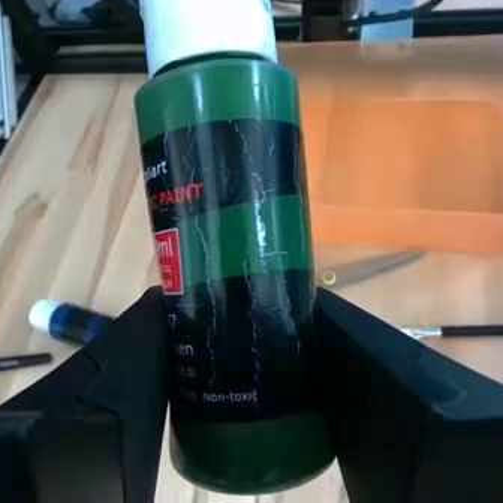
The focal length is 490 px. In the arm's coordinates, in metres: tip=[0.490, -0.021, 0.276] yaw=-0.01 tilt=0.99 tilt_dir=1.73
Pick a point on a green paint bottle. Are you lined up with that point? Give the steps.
Green paint bottle: at (226, 249)
Where the gripper would land if it went straight down: (247, 312)
Offset right in the image: about 0.001 m
Offset up in the image: about -0.002 m
Image right, in the arm's axes = (cos(yaw), sin(yaw)) = (cos(-0.01), sin(-0.01)) = (1.000, -0.010)
Image up, in the arm's axes = (-sin(yaw), cos(yaw)) = (0.010, 1.000)
Move = offset right * image right + offset up * image up = 0.001 * (1.000, -0.010) + (-0.002) * (0.010, 1.000) = (0.001, -0.002) m
Goal = tip + move = (0.490, -0.021) + (0.001, -0.002) = (0.491, -0.023) m
Distance to move = sqrt(0.001^2 + (-0.002)^2) = 0.002 m
Lined up (within 0.02 m)? 0.002 < 0.02, so yes
